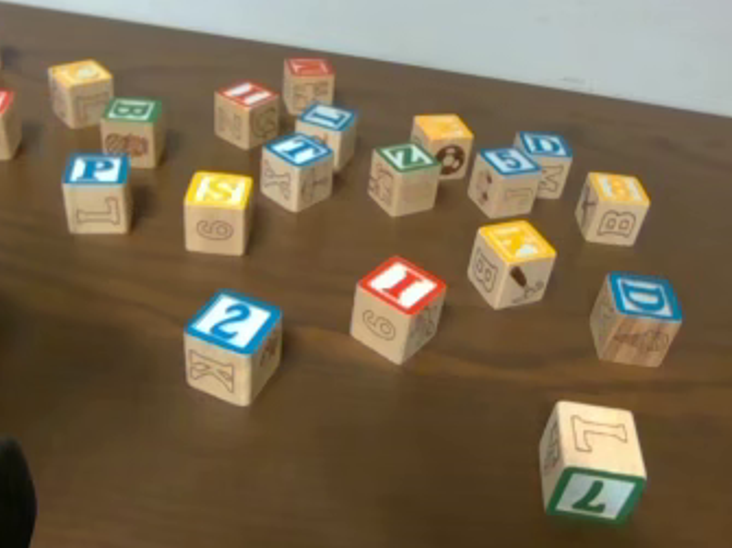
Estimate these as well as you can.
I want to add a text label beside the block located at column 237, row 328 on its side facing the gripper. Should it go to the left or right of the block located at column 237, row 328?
right

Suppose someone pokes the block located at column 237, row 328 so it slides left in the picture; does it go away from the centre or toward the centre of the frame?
away from the centre

